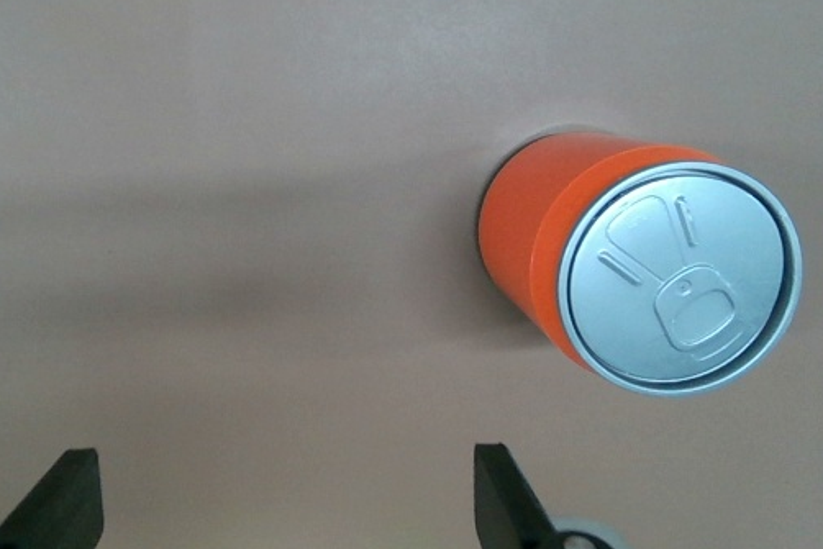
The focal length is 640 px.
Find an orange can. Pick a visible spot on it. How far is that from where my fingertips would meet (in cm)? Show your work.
Where the fingertips would meet: at (288, 454), depth ≈ 16.4 cm
Orange can: at (648, 254), depth ≈ 42.3 cm
Ahead = object depth - fingertip depth = 42.3 - 16.4 = 25.9 cm
Right of the fingertips ≈ 22.4 cm
Down from the fingertips ≈ -3.9 cm
Total distance = √(ahead² + right² + down²) = √(25.9² + 22.4² + (-3.9)²) = 34.5 cm
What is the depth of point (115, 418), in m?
0.659
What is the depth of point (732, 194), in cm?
41.4
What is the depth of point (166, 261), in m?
0.624
